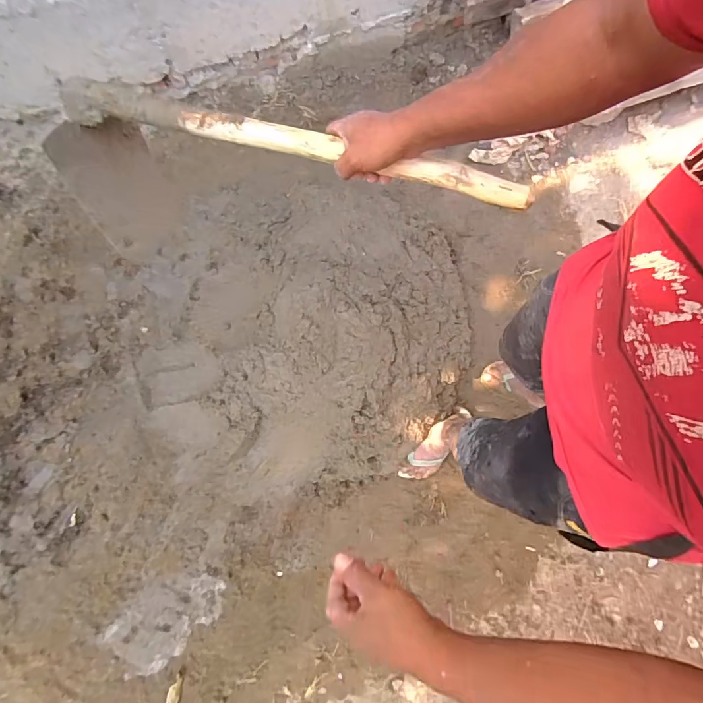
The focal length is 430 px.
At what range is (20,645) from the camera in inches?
52.57

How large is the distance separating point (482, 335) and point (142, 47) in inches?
50.62

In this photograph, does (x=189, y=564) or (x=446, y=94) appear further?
(x=189, y=564)

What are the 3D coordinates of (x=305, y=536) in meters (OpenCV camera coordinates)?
(-0.115, 0.495, 1.275)

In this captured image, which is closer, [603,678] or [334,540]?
[603,678]

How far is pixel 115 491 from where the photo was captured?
1363mm

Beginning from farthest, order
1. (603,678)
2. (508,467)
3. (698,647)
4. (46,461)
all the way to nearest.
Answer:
1. (46,461)
2. (698,647)
3. (508,467)
4. (603,678)

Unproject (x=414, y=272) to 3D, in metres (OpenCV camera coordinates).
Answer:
(0.190, -0.234, 1.225)

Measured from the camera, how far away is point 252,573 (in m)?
1.276

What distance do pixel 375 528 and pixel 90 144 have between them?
1.101m

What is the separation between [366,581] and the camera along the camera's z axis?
0.478 m

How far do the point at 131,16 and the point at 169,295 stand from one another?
765 millimetres

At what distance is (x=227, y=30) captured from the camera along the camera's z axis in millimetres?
1196

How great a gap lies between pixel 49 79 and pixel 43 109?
0.128 m

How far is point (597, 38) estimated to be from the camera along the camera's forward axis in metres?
0.299

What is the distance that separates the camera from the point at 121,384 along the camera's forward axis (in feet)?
4.584

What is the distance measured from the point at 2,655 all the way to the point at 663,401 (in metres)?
1.690

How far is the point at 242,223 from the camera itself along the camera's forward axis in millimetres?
1374

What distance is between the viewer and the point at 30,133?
4.651 ft

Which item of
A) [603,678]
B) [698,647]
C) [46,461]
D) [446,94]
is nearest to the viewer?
[603,678]

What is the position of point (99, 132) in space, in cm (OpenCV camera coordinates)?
(-39.1, -34.9, 69.0)

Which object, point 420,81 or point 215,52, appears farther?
point 420,81

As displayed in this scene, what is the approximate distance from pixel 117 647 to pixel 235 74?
5.506 feet
